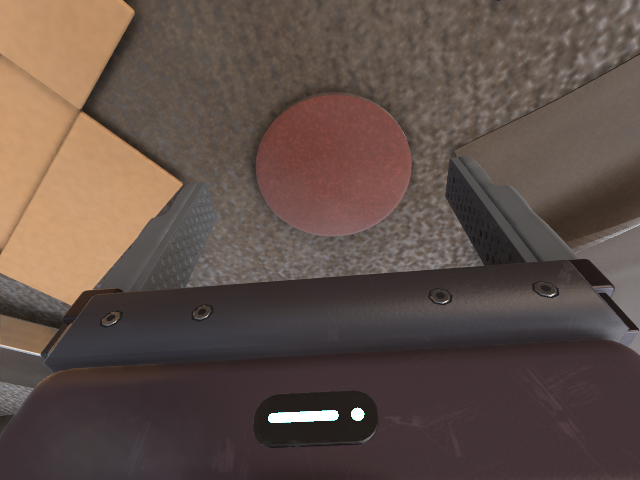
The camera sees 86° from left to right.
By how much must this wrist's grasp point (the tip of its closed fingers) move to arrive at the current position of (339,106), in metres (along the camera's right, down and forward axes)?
(0.007, -0.043, 0.011)

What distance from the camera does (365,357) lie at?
0.061 meters

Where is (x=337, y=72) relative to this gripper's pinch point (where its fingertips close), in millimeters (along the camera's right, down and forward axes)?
(5, -58, 6)

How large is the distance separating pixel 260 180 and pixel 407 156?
0.084 meters

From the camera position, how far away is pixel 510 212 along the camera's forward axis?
11.3 centimetres

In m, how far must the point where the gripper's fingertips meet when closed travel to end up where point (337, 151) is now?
0.036

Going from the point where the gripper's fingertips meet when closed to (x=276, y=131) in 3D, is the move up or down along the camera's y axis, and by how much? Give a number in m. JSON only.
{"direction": "up", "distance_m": 0.033}

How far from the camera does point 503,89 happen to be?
0.173 m

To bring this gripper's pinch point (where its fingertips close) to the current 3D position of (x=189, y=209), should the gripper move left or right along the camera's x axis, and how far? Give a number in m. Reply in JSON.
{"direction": "left", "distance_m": 0.057}

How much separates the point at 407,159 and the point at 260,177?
0.084m

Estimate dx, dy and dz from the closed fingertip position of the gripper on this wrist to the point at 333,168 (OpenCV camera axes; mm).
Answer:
(4, -16, 32)

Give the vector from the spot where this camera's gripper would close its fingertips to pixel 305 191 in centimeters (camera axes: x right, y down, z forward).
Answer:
(-1.2, -0.5, 4.2)

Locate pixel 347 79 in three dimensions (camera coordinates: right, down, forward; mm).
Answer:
(14, -79, 170)

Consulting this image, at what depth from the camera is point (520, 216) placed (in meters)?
0.110

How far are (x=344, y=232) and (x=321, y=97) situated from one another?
0.086 meters

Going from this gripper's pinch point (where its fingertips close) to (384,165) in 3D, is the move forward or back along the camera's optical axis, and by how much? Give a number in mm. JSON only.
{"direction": "forward", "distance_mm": 31}

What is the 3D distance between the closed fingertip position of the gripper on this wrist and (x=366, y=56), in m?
0.066

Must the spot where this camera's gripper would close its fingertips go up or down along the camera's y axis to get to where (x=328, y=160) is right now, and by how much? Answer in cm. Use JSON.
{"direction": "up", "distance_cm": 2.0}

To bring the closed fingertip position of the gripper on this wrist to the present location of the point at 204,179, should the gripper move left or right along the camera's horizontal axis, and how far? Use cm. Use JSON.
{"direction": "left", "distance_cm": 7.3}

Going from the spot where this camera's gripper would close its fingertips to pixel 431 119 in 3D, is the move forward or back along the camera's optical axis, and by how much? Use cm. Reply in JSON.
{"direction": "forward", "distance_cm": 2.0}
